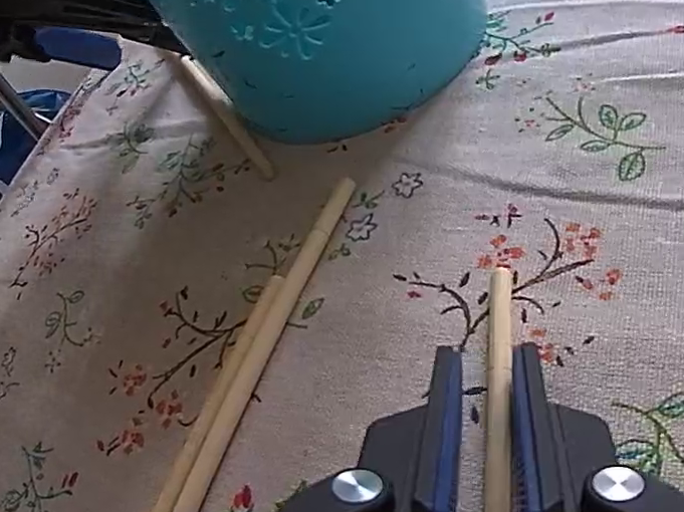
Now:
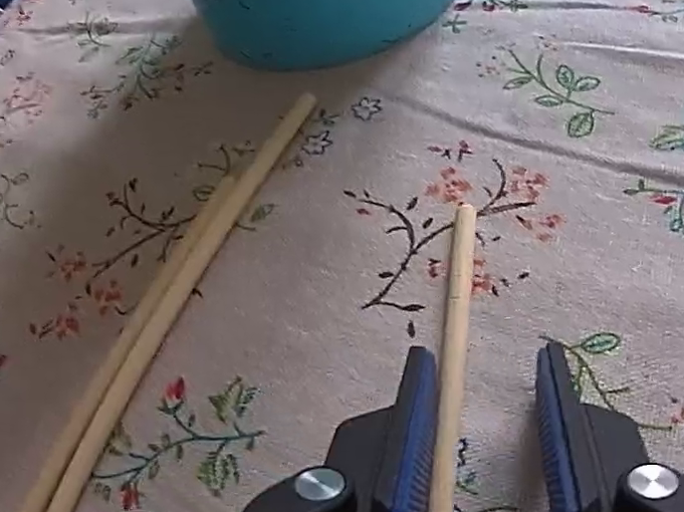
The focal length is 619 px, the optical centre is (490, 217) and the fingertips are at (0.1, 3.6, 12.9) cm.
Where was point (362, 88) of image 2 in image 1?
[399, 164]
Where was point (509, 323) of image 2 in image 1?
[578, 395]
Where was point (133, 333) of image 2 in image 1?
[195, 443]
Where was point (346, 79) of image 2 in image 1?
[377, 155]
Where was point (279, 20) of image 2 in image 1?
[284, 96]
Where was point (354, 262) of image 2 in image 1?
[409, 349]
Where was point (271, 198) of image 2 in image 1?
[320, 291]
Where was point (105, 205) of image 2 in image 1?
[160, 316]
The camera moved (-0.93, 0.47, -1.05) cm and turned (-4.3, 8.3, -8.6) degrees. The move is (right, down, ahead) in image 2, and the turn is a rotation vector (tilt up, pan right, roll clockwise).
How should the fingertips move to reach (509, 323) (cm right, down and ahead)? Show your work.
In image 1: (578, 395)
Lens distortion: small
Without the rotation = (578, 395) rotated by (4.3, -8.3, 8.6) degrees = (464, 349)
Parallax in x = 464 - 509 = -45 px
Pixels from centre = 464 - 490 = -26 px
Depth = (focal length · move right - pixels from centre · move ahead) / parallax = (619 · (-0.93) - (-26) · (-1.05)) / (-45) = (-575.67 - 27.3) / (-45) = -602.97 / (-45) = 13.4 cm
Right of the camera = (x - centre x) · depth / focal length = (509 - 490) · 13.4 / 619 = 0.4 cm
Down from the camera = (y - centre y) · depth / focal length = (323 - 217) · 13.4 / 619 = 2.3 cm
Offset = (right, down, depth) - fingertips = (0.4, 2.3, 13.4) - (0.1, 3.6, 12.9) = (0.3, -1.3, 0.5) cm
Is that point where the fingertips would close? maybe
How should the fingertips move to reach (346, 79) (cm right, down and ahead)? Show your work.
In image 1: (377, 155)
Lens distortion: too large to triangulate
Depth by eye ≈ 18.9 cm
Right of the camera ≈ -4.6 cm
Down from the camera ≈ -4.4 cm
Offset = (right, down, depth) - fingertips = (-4.6, -4.4, 18.9) - (0.1, 3.6, 12.9) = (-4.7, -8.0, 6.0) cm
Is that point where the fingertips would close? no
